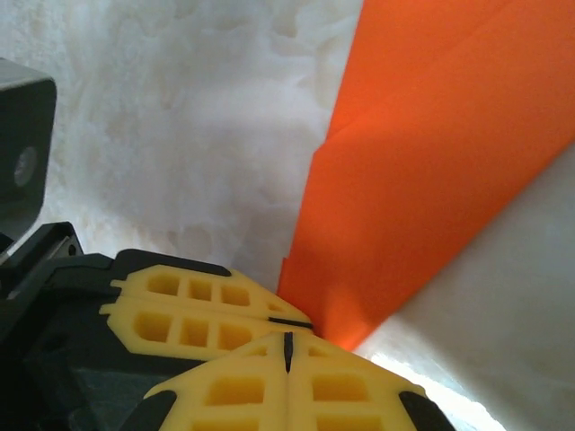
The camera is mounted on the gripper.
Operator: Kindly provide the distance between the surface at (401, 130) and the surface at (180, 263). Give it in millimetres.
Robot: ~86 millimetres
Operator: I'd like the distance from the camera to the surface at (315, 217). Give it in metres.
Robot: ~0.121 metres
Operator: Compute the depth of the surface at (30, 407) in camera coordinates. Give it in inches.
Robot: ~3.4 inches
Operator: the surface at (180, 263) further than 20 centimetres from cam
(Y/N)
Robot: N
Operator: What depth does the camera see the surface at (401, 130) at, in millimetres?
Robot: ~99 millimetres
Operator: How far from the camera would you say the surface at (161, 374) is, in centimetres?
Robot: ~8.5 centimetres
